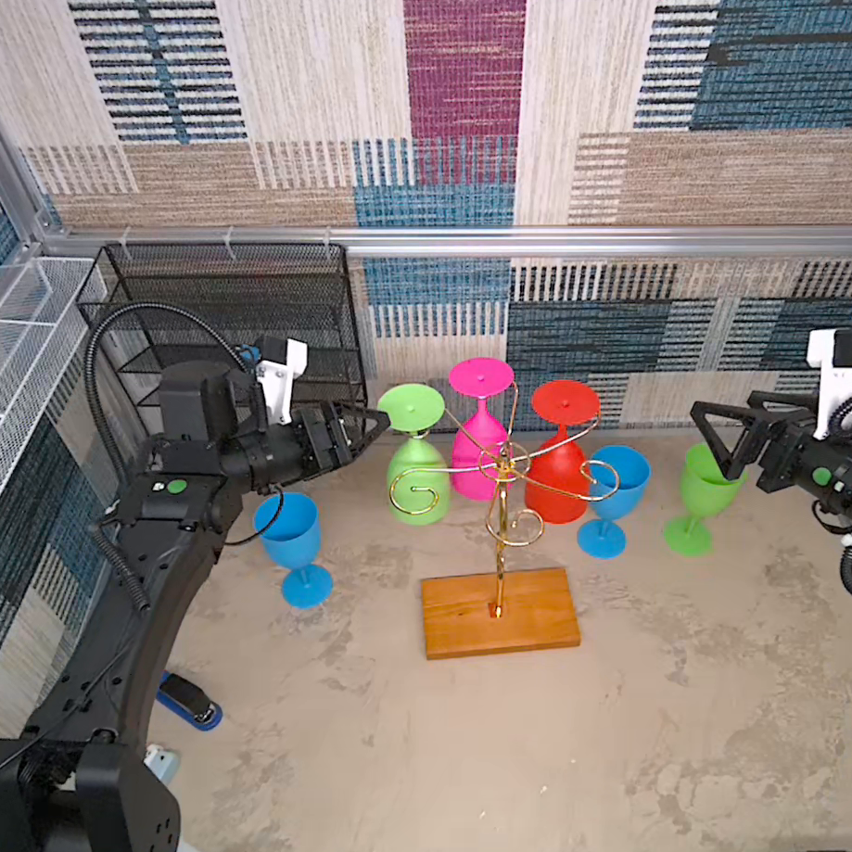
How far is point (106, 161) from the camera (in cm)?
88.0
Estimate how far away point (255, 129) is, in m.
0.852
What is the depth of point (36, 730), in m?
0.435
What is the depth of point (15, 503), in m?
0.909
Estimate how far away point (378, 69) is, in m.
0.803
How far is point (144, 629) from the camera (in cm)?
48.7
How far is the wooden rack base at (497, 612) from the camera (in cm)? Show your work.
Edges: (420, 619), (574, 604)
True size ≈ 22.0 cm
Size in the image = √((574 - 420)² + (619 - 604)²) = 155 px
Focal length ≈ 700 px
Depth = focal length · true size / size in the image = 700 · 22.0 / 155 = 99.4 cm
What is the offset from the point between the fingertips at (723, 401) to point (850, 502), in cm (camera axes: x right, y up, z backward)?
7.3, -9.8, 9.1
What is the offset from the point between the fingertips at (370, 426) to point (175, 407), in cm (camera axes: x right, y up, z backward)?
-14.0, -0.4, 17.7
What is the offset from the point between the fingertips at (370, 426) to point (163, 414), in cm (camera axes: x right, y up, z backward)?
-15.1, -0.9, 17.4
